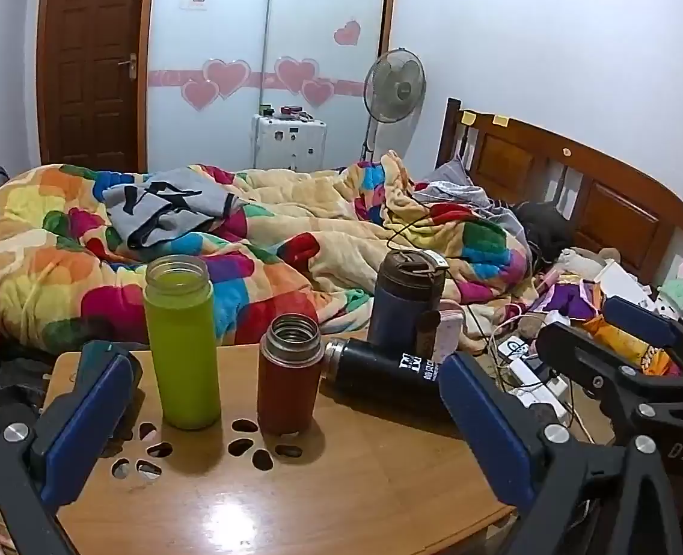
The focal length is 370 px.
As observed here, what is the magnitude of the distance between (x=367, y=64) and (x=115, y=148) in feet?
6.341

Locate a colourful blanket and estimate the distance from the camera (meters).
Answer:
(226,234), 0.867 meters

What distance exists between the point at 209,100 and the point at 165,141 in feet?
1.216

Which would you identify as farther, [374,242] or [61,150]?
[61,150]

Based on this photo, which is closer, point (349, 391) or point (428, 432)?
point (428, 432)

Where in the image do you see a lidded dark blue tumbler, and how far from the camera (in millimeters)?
(404, 303), 420 millimeters

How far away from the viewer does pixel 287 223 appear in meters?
0.914

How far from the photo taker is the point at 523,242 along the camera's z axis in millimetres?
962

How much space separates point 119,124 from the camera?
2.187 meters

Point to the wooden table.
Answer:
(287, 540)

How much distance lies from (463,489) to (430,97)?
6.576 feet

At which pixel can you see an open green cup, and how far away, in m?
(183, 342), 0.288 m

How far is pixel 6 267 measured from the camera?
0.466 metres

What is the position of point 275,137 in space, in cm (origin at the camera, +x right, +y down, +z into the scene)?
(-32.7, -71.0, 177.0)

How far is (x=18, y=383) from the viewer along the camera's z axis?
435 mm

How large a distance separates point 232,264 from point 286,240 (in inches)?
7.32

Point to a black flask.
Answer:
(383, 378)

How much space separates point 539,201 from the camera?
1358 mm

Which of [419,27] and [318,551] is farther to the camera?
[419,27]

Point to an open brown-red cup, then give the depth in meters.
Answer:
(288,375), 0.321 meters

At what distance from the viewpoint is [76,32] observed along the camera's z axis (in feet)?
5.512

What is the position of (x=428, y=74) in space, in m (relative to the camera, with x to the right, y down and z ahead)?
(0.533, -1.134, 1.844)

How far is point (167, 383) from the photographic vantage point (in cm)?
31.1
